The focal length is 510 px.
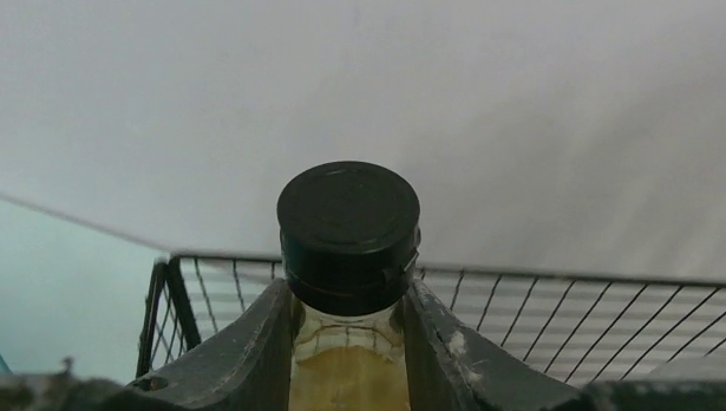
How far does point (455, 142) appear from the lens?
0.302 meters

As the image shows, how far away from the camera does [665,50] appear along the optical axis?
236 millimetres

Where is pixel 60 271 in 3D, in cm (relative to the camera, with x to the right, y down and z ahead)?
(-27.3, 5.9, 44.7)

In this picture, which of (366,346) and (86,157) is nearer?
(366,346)

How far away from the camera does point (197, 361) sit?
0.277 ft

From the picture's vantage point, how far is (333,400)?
5.14 inches

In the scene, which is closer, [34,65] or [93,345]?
[34,65]

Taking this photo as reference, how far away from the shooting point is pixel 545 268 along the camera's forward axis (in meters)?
0.345

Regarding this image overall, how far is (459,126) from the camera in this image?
0.294 m

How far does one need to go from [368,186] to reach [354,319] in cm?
3.2

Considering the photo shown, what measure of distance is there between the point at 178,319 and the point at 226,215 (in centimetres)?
22.4

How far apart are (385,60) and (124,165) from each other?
0.249 meters

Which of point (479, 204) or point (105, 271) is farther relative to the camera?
point (105, 271)

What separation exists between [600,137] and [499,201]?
71mm

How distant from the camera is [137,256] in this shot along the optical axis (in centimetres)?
46.8

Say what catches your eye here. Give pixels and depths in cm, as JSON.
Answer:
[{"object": "bottle", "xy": [348, 226], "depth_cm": 10.5}]

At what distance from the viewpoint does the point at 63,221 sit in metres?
0.488

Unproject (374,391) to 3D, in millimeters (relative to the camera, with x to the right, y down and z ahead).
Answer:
(3, 49, 131)
